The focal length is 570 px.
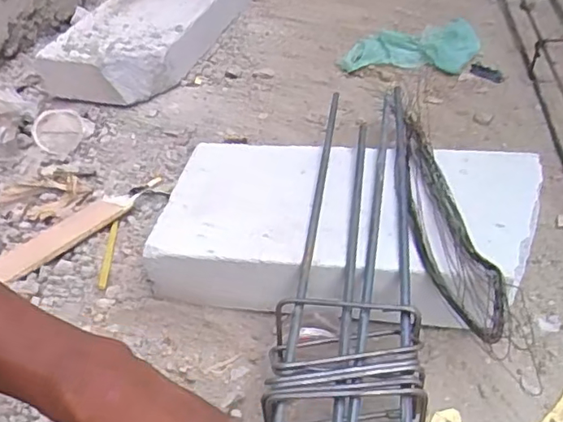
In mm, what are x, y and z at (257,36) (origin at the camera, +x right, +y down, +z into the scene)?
(-43, -309, 1019)

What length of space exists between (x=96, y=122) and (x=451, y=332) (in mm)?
627

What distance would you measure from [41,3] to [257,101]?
0.438 meters

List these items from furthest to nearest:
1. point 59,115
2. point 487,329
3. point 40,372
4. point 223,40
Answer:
point 223,40, point 59,115, point 487,329, point 40,372

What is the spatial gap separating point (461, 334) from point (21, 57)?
822mm

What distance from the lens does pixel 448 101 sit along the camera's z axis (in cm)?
80.6

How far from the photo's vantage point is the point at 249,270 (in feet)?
1.794

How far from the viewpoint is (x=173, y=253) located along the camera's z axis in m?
0.556

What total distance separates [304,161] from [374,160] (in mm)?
78

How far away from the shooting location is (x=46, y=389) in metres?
0.289

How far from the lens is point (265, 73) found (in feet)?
3.034

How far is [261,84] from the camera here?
0.908 meters

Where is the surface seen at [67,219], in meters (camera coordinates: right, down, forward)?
(-0.266, 0.011, 0.715)

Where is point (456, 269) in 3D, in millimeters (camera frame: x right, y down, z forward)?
(149, 50, 489)

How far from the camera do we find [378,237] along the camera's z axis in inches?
21.06

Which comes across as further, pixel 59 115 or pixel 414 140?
pixel 59 115

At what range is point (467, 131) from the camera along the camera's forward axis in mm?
750

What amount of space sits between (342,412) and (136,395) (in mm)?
175

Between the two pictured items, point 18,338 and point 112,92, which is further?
point 112,92

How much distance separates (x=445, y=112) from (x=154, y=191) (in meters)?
0.407

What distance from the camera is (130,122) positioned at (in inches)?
34.63

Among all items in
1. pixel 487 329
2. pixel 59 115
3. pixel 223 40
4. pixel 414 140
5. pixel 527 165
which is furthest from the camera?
pixel 223 40

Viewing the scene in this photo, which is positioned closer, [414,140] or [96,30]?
[414,140]
